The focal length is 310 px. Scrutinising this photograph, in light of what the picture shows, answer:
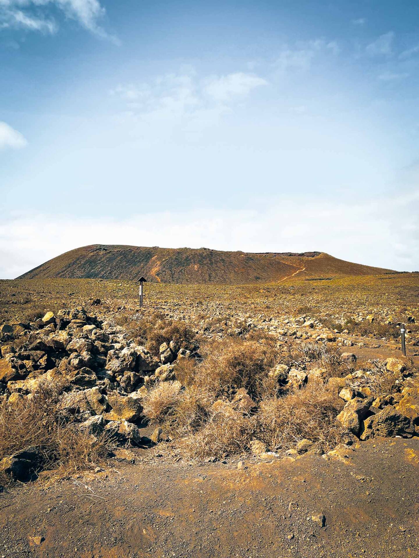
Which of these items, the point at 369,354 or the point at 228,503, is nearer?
the point at 228,503

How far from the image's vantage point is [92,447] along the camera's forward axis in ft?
12.5

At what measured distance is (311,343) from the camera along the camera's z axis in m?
8.47

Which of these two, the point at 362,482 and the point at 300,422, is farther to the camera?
the point at 300,422

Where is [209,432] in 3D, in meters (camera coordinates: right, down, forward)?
(0.01, 2.10, 4.30)

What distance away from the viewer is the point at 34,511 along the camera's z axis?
9.45 ft

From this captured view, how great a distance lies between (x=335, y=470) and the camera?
347 cm

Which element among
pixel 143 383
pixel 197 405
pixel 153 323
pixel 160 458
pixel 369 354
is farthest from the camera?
pixel 153 323

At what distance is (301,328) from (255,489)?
418 inches

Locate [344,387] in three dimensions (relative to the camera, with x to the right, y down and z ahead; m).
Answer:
(2.29, 1.85, 5.32)

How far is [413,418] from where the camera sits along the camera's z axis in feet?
14.1

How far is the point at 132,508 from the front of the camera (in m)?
2.98

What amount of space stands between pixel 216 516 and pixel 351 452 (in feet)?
6.37

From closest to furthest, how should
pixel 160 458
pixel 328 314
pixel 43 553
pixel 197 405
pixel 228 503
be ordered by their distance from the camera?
pixel 43 553 → pixel 228 503 → pixel 160 458 → pixel 197 405 → pixel 328 314

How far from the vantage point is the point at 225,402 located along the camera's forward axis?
208 inches

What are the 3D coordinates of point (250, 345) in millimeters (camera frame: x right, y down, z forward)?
(897, 1449, 6836)

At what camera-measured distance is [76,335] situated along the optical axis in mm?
8695

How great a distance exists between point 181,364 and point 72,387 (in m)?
2.28

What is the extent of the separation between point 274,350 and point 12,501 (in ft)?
18.6

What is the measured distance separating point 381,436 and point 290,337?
6751mm

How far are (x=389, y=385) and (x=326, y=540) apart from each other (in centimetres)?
328

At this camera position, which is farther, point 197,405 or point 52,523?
point 197,405

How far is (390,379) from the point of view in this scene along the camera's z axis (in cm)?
537
